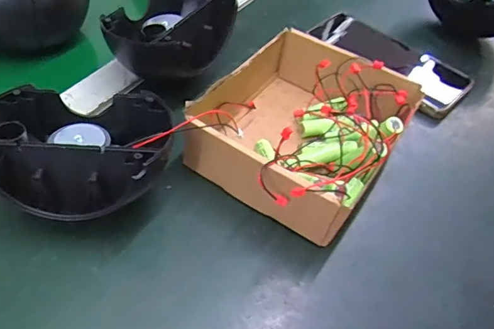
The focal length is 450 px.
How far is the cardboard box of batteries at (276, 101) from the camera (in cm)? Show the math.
Endpoints: (185, 103), (357, 205)
Physical size ≈ 16.5 cm
Apparent size = sqrt((357 - 185)^2 + (205 - 103)^2) = 200 px
Depth = focal length * physical size / apparent size = 450 * 16.5 / 200 = 37.1 cm
